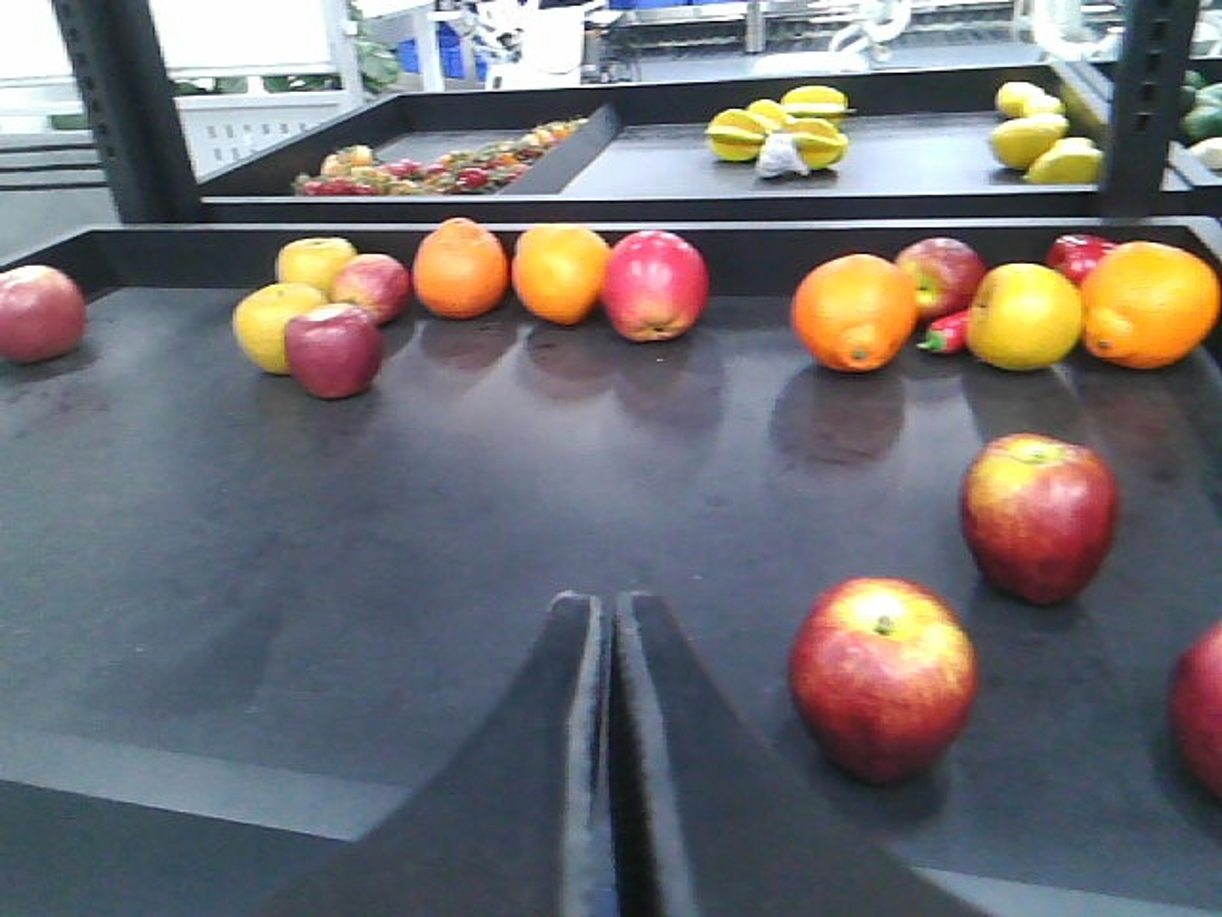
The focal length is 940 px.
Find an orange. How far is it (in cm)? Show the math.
Position in the image: (1152, 295)
Edges: (1150, 241), (1150, 367)
Size in pixels = 367 - 241 = 126 px
True size ~ 9.5 cm
Distance from the camera = focal length * true size / size in pixels = 940 * 9.5 / 126 = 70.9 cm
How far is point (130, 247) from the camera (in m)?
1.102
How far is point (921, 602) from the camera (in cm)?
39.6
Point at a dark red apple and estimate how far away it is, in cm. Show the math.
Position in the image: (41, 297)
Edges: (42, 266), (42, 360)
Size in pixels = 360 - 266 = 94 px
True size ~ 9.0 cm
Distance from the camera = focal length * true size / size in pixels = 940 * 9.0 / 94 = 90.0 cm
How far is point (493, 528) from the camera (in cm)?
61.3
